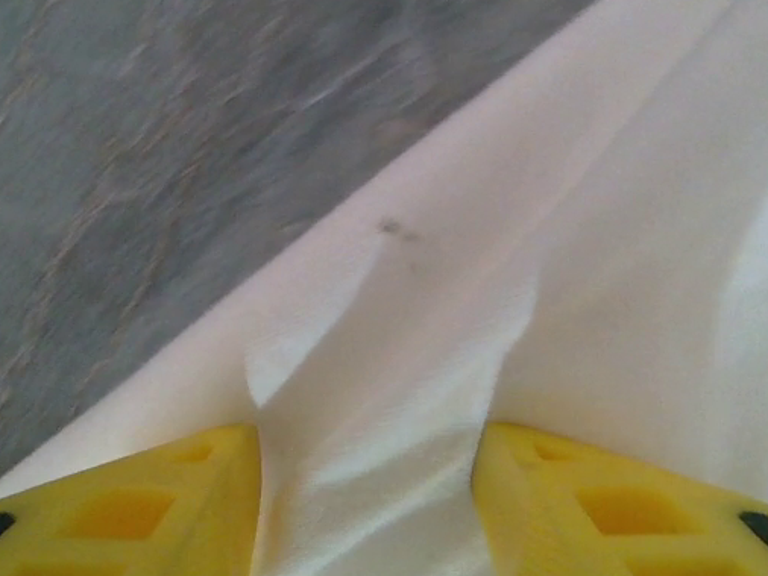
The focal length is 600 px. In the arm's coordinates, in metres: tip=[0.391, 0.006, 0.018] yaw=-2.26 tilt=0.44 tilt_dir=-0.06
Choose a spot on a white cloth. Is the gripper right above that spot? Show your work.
White cloth: pixel (603, 261)
Going straight down, the gripper lands at: (378, 442)
Gap right in the image ≈ 0.033 m
Gap up in the image ≈ 0.030 m
Image right, in the arm's axes = (cos(yaw), sin(yaw)) = (cos(-2.26), sin(-2.26)) = (-0.636, -0.772)
Image up, in the arm's axes = (-sin(yaw), cos(yaw)) = (0.772, -0.636)
Move = gap right × image right + gap up × image up = 0.033 × (-0.636, -0.772) + 0.030 × (0.772, -0.636) = (0.002, -0.045) m
Goal = tip + move = (0.391, 0.006) + (0.002, -0.045) = (0.393, -0.039) m
Length of the move = √(0.002² + (-0.045)²) = 0.045 m
Lined up (within 0.02 m)? 0.045 ≥ 0.02, so no
